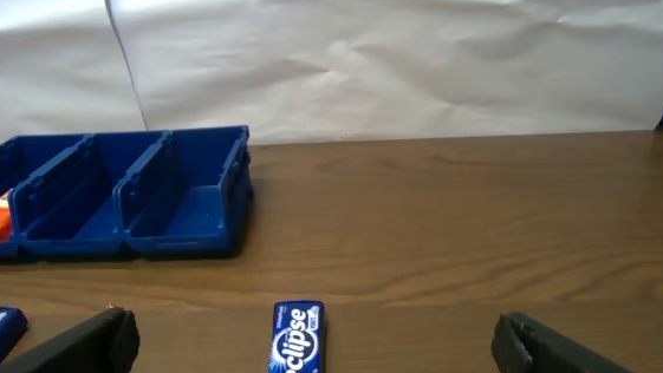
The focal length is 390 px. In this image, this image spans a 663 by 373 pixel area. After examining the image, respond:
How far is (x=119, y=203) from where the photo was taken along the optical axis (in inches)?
13.61

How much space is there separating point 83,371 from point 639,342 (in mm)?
353

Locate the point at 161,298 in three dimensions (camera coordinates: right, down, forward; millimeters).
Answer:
(-151, 99, 336)

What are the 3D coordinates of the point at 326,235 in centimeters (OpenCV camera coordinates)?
(-0.5, 5.2, 40.9)

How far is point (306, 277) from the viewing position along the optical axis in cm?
35.4

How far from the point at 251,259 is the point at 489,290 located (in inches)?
8.68

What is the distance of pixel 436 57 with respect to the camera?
55.0cm

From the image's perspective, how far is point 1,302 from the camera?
33.5 centimetres

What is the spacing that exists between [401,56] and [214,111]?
28.5cm

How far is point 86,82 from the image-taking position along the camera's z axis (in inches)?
21.99

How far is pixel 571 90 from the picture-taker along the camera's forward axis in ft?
1.90

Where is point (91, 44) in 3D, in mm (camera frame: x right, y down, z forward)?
(-336, -200, 531)

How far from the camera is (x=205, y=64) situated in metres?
0.55

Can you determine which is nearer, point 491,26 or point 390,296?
point 390,296

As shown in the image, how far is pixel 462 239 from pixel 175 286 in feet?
0.93

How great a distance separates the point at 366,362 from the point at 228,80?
1.423ft

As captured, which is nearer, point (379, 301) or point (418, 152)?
point (379, 301)

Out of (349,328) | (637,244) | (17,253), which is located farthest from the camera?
(637,244)

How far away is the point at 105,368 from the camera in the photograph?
0.279ft

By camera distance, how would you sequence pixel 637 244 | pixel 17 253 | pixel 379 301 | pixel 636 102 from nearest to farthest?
pixel 379 301
pixel 17 253
pixel 637 244
pixel 636 102

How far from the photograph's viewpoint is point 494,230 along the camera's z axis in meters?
0.41

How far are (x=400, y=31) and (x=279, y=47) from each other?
6.53 inches

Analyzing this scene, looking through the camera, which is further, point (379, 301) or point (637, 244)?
point (637, 244)
